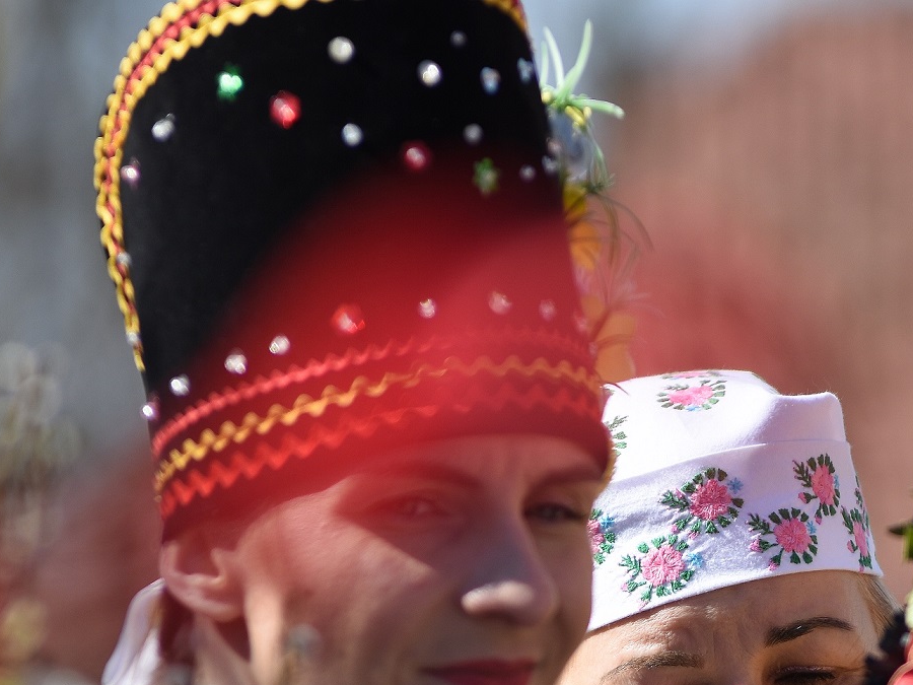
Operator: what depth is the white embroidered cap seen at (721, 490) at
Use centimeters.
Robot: That's 179.9 cm.
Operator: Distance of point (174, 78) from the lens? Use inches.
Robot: The camera is 48.2 in from point (174, 78).
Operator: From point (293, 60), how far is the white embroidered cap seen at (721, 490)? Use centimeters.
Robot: They're about 62.2 cm apart.
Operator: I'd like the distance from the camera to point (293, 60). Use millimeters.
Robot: Depth: 1209 mm.
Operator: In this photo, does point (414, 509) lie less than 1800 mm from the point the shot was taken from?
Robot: yes
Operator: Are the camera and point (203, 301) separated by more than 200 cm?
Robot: no
